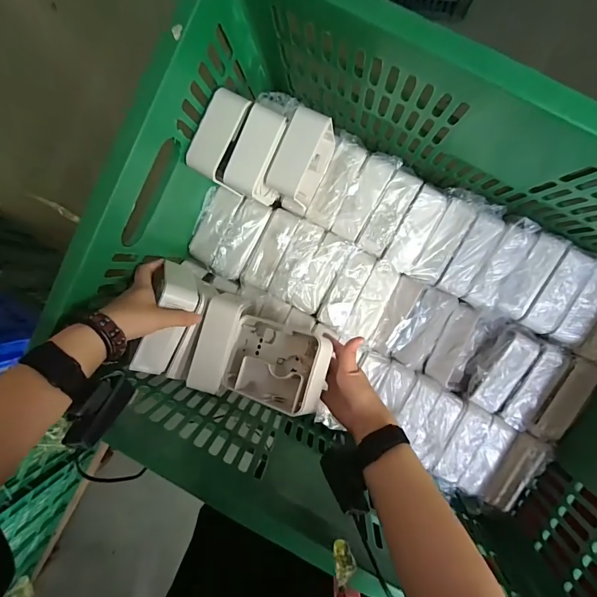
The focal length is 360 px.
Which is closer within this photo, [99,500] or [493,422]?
[493,422]

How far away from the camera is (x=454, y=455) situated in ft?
1.76

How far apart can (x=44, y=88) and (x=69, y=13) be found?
0.23 metres

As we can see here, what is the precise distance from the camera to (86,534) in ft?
4.00

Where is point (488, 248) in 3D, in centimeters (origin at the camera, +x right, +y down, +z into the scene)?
(26.9, -7.0, 50.5)

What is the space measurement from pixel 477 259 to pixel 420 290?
89 millimetres

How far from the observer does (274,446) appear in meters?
0.47

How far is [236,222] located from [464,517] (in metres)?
0.56

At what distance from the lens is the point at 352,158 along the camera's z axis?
507 mm

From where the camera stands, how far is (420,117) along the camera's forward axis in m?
0.40

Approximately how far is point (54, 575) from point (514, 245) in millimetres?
1636

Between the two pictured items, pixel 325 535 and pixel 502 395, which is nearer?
pixel 325 535

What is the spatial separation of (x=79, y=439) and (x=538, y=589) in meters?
0.56

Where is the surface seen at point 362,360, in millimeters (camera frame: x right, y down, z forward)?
(98, 95, 546)

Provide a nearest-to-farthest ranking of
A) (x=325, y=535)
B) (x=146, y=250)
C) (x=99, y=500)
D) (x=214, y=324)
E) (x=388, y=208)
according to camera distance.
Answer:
(x=325, y=535)
(x=214, y=324)
(x=388, y=208)
(x=146, y=250)
(x=99, y=500)

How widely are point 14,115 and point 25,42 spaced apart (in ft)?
0.69

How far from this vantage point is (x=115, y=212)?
349mm

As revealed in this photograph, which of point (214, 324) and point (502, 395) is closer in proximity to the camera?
point (214, 324)

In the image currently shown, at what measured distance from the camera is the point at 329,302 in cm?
54.2

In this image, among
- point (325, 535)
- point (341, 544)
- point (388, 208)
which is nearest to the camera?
point (341, 544)

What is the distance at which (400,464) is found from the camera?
0.36 metres

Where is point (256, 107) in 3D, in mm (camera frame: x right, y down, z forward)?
(-47, -211, 394)

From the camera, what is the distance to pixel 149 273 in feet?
1.39
